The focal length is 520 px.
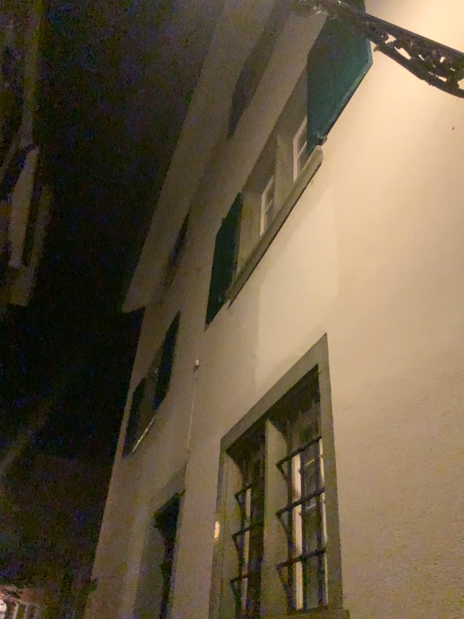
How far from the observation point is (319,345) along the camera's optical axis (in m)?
2.93

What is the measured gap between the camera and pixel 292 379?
316 cm

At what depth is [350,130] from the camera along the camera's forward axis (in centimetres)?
325

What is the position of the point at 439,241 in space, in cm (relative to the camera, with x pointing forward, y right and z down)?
(206, 83, -24)

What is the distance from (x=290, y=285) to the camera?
3.60 meters

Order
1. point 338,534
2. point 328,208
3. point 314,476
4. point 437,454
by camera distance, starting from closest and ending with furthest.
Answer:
point 437,454 < point 338,534 < point 314,476 < point 328,208

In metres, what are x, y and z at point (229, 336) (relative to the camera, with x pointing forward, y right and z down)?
(4.81, -0.01, 0.31)

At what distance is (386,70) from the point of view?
2.89 meters

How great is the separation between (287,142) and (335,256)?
7.75ft

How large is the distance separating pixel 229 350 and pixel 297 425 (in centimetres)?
167

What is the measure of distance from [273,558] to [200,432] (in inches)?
77.3

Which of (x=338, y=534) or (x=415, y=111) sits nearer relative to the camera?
(x=338, y=534)

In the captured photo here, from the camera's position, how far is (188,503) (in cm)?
455

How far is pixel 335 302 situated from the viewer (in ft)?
9.33

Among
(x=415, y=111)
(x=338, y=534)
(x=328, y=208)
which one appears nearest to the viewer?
(x=338, y=534)

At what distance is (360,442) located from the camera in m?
2.26

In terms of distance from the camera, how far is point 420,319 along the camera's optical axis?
6.72ft

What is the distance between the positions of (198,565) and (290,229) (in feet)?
8.80

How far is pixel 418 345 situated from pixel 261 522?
1.87 metres

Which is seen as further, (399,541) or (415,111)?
(415,111)

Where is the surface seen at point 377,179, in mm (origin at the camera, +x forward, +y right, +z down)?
(2717, 767, -653)

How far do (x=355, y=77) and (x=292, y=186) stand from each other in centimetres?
99

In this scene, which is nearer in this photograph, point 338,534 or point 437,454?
point 437,454
